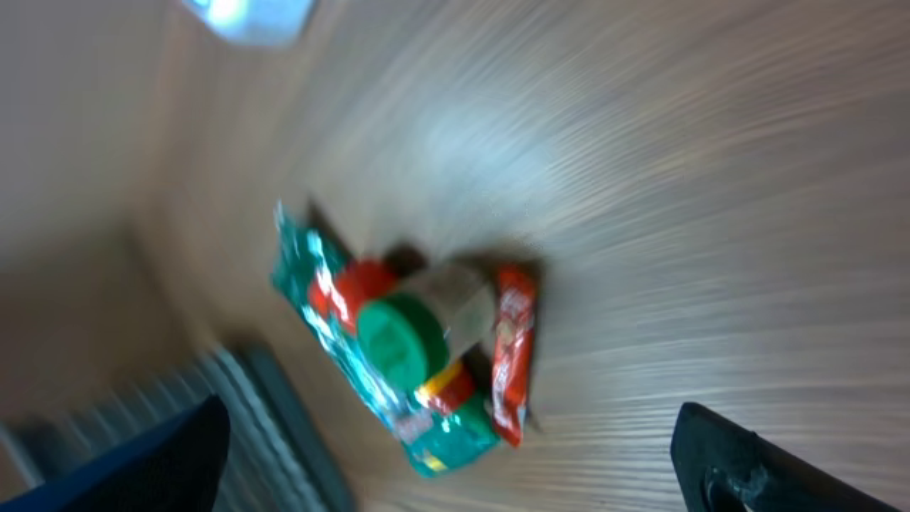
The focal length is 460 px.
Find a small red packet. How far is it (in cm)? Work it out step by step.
Position in the image: (516, 285)
Opposite edges: (493, 355), (529, 357)
Span in pixels = √((529 − 493)² + (357 − 355)²) = 36 px
Actual span ≈ 2.7 cm
Distance from the camera = focal length × actual span / span in pixels = 460 × 2.7 / 36 = 34.5 cm
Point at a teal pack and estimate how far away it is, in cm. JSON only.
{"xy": [444, 445], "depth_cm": 43.2}
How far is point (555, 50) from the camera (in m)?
0.246
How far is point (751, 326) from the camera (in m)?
0.238
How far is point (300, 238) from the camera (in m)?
0.461
